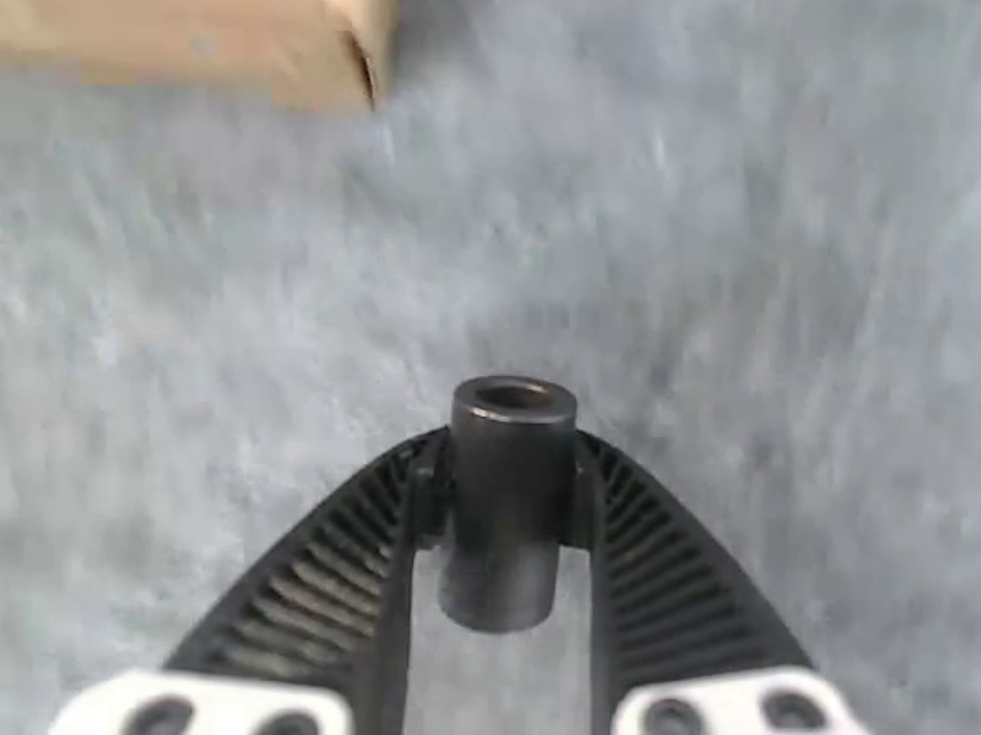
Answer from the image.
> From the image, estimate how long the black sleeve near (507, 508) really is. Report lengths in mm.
39 mm
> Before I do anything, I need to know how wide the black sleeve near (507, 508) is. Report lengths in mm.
20 mm
